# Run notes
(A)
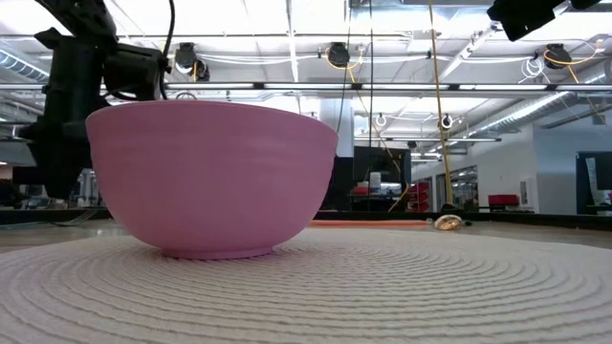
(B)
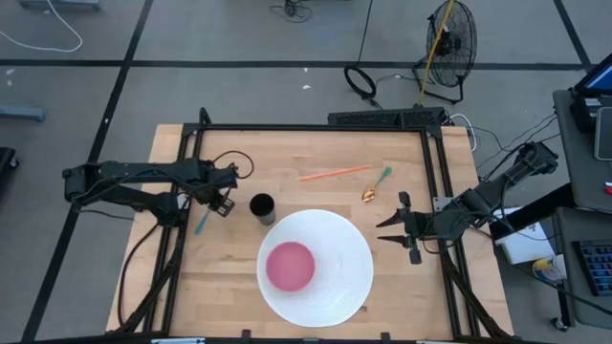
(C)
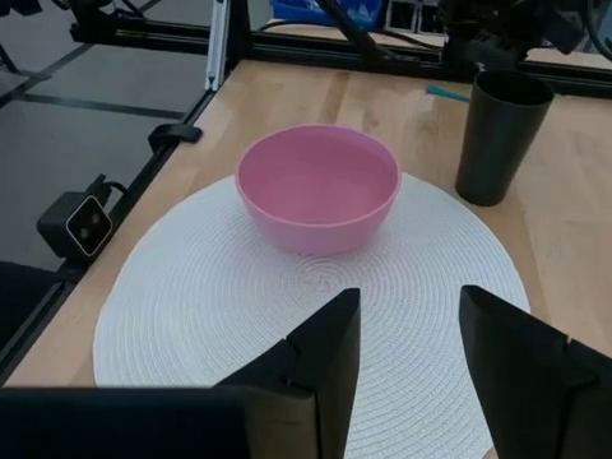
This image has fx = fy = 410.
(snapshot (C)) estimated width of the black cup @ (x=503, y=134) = 3 in.
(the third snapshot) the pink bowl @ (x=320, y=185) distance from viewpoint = 17 in.
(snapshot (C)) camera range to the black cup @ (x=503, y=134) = 16 in.
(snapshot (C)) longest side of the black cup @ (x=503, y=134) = 6 in.
